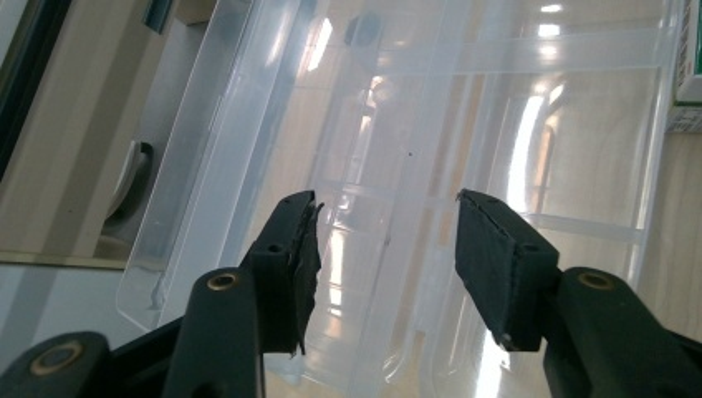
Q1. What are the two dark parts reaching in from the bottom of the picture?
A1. The fingers of a gripper

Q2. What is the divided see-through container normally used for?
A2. It is used for storing and sorting small items.

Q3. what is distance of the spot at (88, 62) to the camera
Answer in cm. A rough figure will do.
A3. 106 cm

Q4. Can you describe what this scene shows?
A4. Two black gripper fingers reach over a clear plastic container with several compartments, which looks empty. It sits on a pale wood-look surface, with bright light reflecting off the plastic. Part of a box is visible at the right edge.

